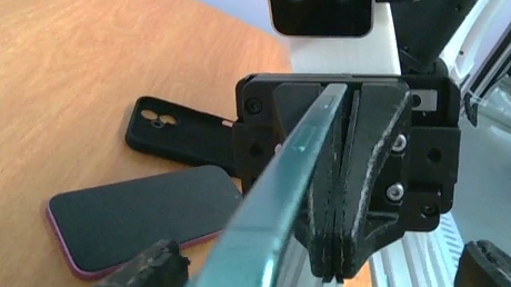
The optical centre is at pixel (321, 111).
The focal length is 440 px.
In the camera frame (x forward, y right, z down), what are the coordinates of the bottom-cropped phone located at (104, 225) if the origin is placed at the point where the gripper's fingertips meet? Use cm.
20.9, -15.3, 4.6
